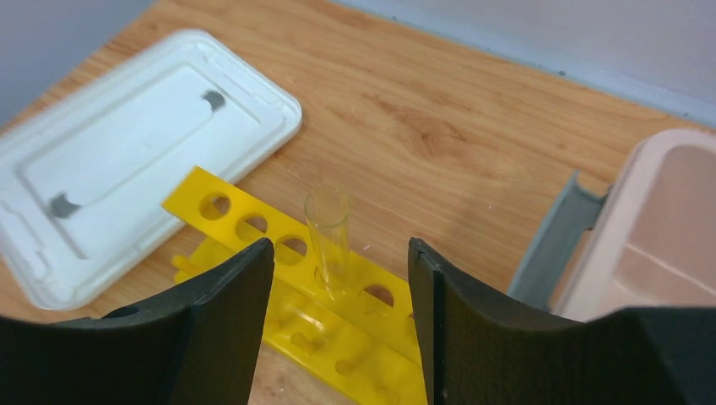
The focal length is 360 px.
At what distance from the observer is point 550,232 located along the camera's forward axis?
0.654ft

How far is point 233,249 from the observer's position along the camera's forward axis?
23.6 centimetres

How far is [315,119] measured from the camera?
0.401m

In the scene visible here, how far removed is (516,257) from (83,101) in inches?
19.05

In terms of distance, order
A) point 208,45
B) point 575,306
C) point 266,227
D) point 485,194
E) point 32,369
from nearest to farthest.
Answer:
point 32,369 < point 575,306 < point 266,227 < point 485,194 < point 208,45

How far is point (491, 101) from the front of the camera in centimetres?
40.9

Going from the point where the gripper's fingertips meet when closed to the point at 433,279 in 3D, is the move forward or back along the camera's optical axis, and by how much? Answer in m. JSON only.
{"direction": "back", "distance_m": 0.050}

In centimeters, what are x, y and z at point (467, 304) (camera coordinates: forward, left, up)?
(7.9, -2.4, -2.3)

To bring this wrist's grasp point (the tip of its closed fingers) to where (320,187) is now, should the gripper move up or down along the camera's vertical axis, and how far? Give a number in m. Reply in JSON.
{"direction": "up", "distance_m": 0.032}

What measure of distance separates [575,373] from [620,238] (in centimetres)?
17.3

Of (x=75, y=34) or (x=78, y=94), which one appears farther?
(x=75, y=34)

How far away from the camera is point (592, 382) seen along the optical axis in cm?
3.9

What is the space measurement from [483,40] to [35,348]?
0.525 metres

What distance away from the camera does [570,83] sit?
420 mm

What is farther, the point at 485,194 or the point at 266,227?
the point at 485,194

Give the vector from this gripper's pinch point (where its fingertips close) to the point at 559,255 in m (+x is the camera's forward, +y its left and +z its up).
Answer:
(0.047, -0.117, -0.010)

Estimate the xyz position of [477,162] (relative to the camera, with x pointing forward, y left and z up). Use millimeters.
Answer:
(372, -126, 39)

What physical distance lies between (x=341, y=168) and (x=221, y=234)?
16.0cm

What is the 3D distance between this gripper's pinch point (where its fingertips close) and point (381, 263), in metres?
0.181

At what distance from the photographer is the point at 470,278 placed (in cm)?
10.1

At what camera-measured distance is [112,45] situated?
460 mm

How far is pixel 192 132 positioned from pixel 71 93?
17.0 centimetres

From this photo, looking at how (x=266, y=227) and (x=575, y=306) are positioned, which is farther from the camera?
(x=266, y=227)

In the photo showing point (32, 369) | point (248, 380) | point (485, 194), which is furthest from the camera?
point (485, 194)

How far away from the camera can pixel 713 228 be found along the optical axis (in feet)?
0.786

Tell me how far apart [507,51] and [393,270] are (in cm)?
33.3

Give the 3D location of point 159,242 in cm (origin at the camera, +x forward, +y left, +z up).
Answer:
(32.4, 17.5, -3.8)
